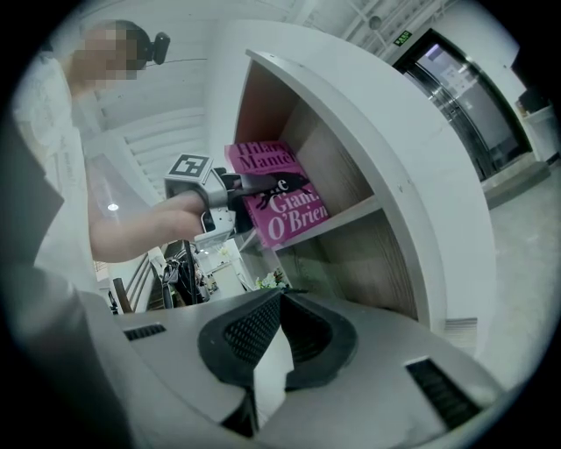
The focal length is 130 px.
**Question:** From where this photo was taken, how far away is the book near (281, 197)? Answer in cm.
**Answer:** 27 cm

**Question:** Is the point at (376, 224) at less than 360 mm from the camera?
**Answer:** Yes

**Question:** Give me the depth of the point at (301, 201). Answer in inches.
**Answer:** 11 in

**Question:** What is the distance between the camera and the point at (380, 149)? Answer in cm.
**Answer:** 9 cm

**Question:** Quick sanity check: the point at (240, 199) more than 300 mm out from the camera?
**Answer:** No

